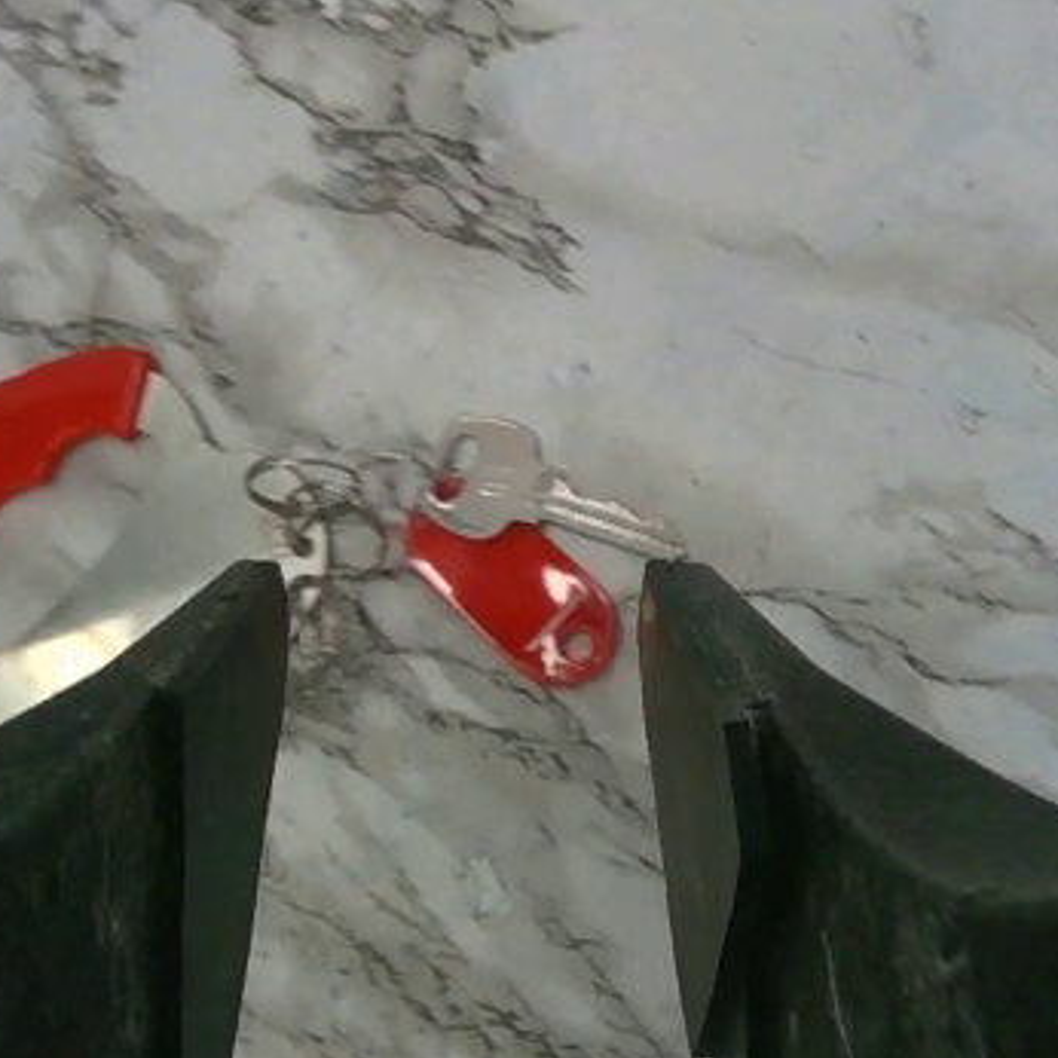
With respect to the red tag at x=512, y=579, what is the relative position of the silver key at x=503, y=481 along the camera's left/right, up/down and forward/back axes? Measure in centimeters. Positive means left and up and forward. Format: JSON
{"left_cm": 0.2, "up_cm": 1.9, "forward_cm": 0.5}

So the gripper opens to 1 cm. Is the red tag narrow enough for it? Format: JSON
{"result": false}

